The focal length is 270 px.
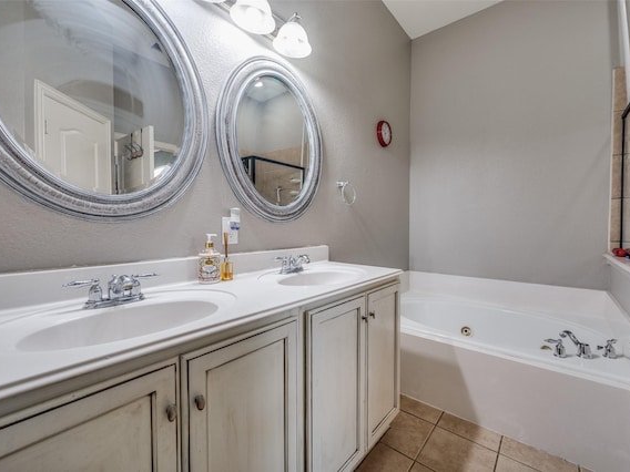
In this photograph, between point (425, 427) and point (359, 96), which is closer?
point (425, 427)

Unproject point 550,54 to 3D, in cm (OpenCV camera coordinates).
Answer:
(172, -132, 192)

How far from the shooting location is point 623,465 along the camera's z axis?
1.10 m

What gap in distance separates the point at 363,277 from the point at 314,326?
13.2 inches

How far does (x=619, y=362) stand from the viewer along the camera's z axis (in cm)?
126

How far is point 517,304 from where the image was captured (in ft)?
6.76

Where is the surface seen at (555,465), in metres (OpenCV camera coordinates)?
(1.10, 1.05, 1.20)

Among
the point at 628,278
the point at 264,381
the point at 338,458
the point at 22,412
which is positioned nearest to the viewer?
the point at 22,412

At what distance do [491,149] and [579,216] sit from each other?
782mm

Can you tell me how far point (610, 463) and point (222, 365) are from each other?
1712 mm

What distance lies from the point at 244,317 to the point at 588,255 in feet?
7.75

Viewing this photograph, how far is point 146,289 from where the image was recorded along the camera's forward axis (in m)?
0.96

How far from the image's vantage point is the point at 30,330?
0.64m

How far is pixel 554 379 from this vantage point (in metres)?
1.27

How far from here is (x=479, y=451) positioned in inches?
51.3

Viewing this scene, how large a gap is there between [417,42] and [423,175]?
49.7 inches

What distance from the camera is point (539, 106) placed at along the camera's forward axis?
1.97 m

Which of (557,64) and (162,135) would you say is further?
(557,64)

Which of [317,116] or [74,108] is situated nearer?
[74,108]

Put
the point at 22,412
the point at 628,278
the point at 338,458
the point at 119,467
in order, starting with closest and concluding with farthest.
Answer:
the point at 22,412 → the point at 119,467 → the point at 338,458 → the point at 628,278

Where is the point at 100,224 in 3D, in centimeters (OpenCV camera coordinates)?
(-68, -4, 91)

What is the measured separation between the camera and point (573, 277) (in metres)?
1.87

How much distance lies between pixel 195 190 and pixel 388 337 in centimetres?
108
